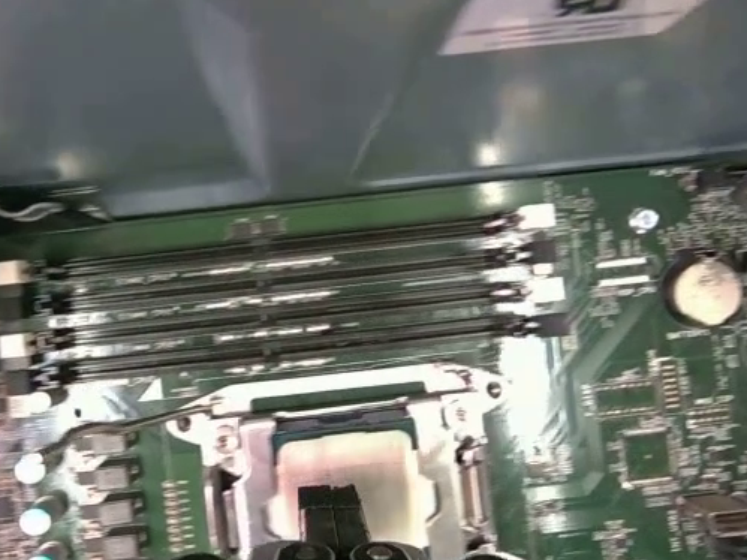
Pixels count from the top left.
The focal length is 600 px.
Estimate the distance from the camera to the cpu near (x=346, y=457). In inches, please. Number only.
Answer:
6.7
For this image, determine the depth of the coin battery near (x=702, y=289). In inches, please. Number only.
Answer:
6.9
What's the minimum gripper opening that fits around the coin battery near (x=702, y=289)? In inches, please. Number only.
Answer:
0.9
